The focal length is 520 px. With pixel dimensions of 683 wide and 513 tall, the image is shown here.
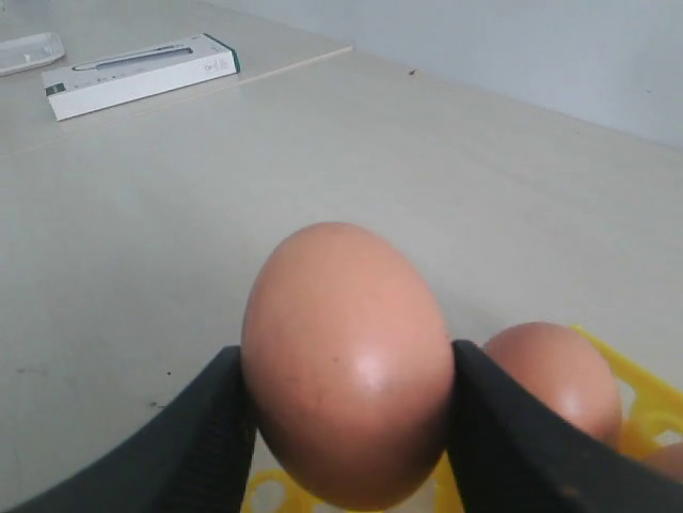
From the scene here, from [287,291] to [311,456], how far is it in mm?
29

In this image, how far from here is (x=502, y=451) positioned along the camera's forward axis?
3.24 inches

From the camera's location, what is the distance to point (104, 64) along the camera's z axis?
600 millimetres

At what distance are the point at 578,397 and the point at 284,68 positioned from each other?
1.742 feet

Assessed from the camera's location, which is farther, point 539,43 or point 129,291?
point 539,43

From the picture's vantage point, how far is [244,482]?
0.357ft

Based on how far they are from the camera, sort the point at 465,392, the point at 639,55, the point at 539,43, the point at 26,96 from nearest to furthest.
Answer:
the point at 465,392 → the point at 639,55 → the point at 539,43 → the point at 26,96

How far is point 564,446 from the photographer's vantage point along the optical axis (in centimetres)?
7.5

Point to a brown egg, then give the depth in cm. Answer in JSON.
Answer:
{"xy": [348, 362], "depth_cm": 9.0}

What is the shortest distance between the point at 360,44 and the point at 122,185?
0.336 meters

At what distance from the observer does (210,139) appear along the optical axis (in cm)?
45.8

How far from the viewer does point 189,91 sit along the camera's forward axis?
0.567 meters

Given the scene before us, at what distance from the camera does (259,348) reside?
9.7cm

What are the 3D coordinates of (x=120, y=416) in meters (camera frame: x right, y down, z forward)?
(-0.094, 0.077, 0.227)

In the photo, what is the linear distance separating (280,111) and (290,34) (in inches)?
10.33

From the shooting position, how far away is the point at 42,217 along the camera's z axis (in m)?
0.378

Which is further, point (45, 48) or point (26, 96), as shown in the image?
point (45, 48)

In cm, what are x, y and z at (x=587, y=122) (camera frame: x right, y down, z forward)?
(18.8, -8.6, 40.2)
